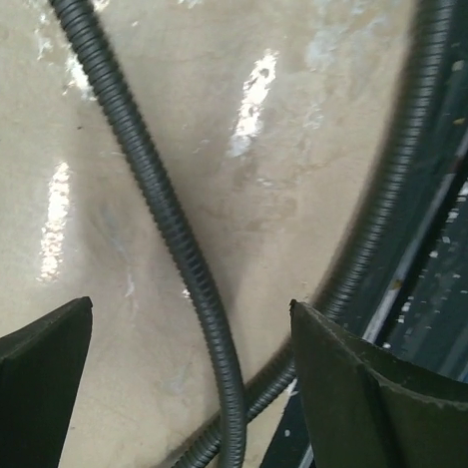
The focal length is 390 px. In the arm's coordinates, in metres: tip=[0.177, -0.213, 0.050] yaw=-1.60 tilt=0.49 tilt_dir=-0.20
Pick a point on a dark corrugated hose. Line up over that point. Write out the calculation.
Dark corrugated hose: at (425, 65)
Spot straight below the gripper: (185, 274)
Error right in the picture ≈ 0.102 m
Error up in the picture ≈ 0.089 m
Picture right, in the arm's axes = (cos(yaw), sin(yaw)) = (cos(-1.60), sin(-1.60)) = (-0.029, -1.000)
Picture up, in the arm's axes = (-sin(yaw), cos(yaw)) = (1.000, -0.029)
Move = error right * picture right + error up * picture up = 0.102 * (-0.029, -1.000) + 0.089 * (1.000, -0.029) = (0.086, -0.105) m
Target = tip + move = (0.177, -0.213) + (0.086, -0.105) = (0.263, -0.318) m
Length of the move = sqrt(0.086^2 + (-0.105)^2) = 0.136 m
Lined up already (within 0.02 m)? 0.136 >= 0.02, so no
